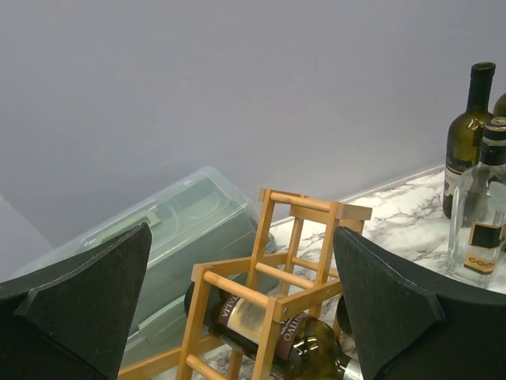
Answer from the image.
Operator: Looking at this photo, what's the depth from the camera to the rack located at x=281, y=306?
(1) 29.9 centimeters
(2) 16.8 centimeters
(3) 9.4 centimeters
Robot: 1
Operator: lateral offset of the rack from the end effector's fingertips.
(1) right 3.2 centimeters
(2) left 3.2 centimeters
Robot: 1
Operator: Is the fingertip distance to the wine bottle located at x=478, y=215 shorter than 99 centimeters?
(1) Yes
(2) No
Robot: 1
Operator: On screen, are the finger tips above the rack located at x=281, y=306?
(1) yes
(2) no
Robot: 1
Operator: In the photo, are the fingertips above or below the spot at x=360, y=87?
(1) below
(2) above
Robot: 1
